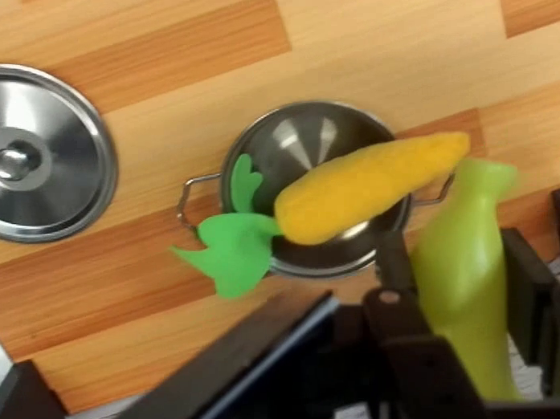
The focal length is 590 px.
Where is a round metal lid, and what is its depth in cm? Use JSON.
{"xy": [15, 148], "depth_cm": 30.8}
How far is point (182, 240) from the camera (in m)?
0.340
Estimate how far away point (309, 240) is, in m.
0.299
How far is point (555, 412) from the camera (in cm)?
9.2
